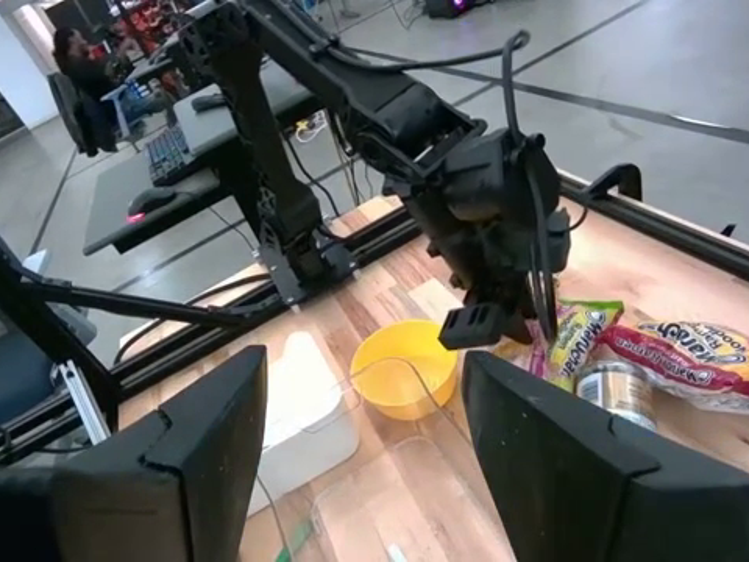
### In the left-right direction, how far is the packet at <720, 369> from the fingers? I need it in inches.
right by 11.5 inches

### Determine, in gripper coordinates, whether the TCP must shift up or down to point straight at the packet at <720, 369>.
down

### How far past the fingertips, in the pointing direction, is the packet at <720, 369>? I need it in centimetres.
23.6 centimetres

